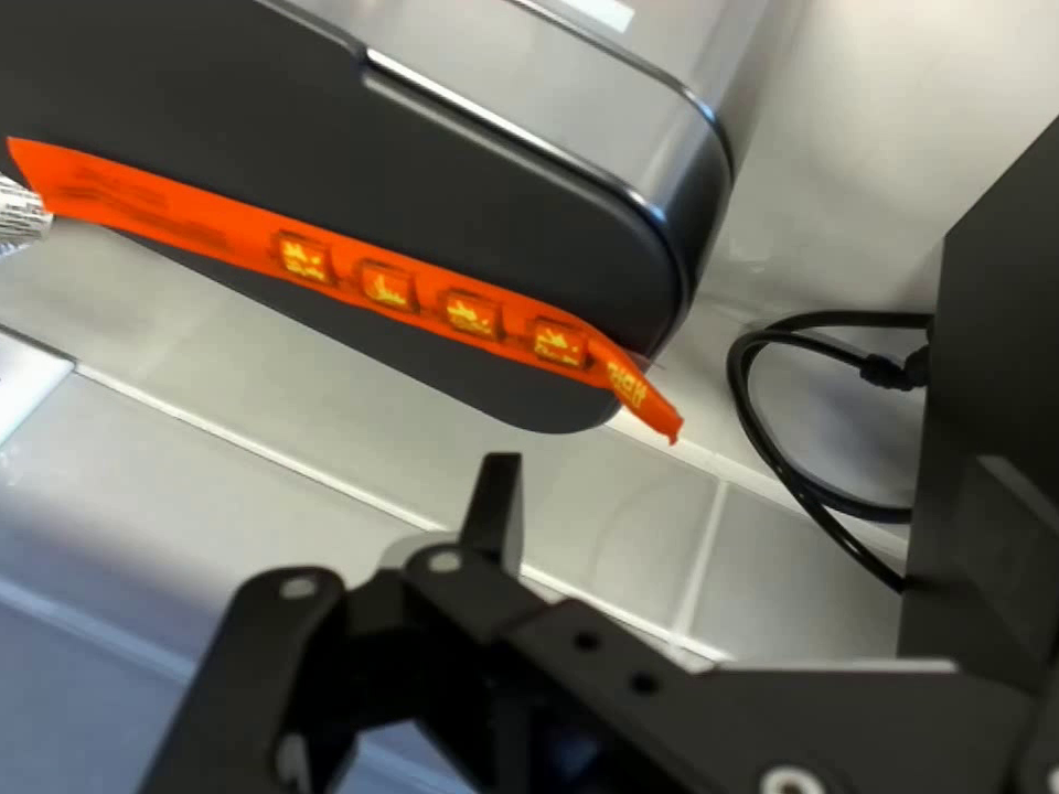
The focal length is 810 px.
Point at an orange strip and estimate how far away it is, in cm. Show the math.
Pixel: (346, 274)
Edge pixels: (9, 151), (659, 392)
Span in the image = sqrt((659 - 9)^2 + (392 - 151)^2) = 693 px
Physical span: about 20.8 cm
Depth = focal length * physical span / span in the image = 810 * 20.8 / 693 = 24.3 cm
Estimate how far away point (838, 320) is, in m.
0.47
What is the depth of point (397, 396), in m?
0.43
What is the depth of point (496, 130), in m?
0.19
